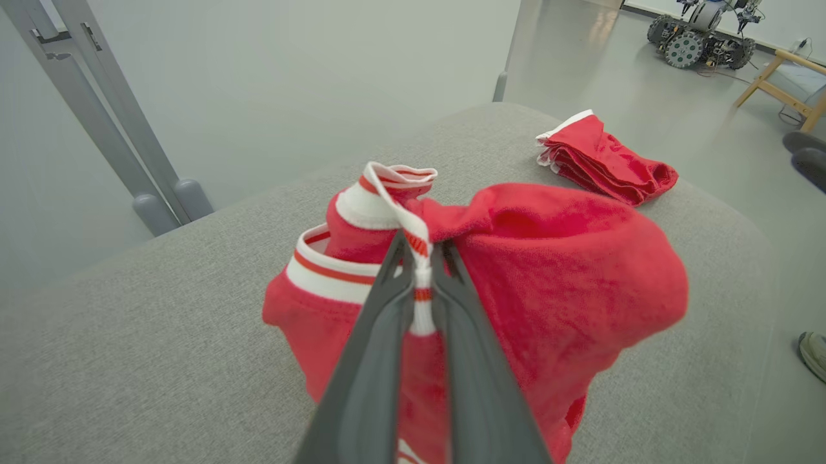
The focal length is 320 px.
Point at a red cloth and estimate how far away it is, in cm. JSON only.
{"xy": [586, 155], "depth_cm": 35.8}
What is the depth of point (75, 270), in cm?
51.1
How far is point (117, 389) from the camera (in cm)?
20.5
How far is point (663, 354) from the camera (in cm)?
26.2
